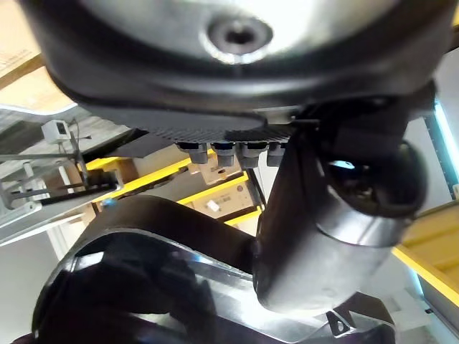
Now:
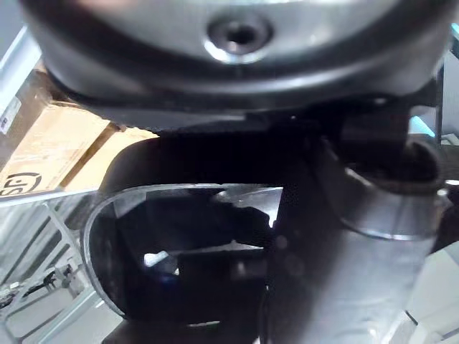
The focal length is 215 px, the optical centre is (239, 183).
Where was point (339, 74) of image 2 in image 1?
moved
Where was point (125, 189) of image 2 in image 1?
moved
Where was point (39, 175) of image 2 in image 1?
out of view
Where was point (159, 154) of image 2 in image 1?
moved
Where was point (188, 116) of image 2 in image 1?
on the gripper
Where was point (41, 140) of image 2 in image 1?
out of view
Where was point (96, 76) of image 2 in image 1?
on the gripper
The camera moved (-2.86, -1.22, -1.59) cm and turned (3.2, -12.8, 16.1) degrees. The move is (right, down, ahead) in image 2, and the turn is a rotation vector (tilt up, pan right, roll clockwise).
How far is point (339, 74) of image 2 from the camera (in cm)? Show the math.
In image 1: it moved, so can't triangulate
Depth by eye ≈ 4.4 cm
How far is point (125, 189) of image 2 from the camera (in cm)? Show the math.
In image 1: it moved, so can't triangulate
Depth by eye ≈ 7.6 cm
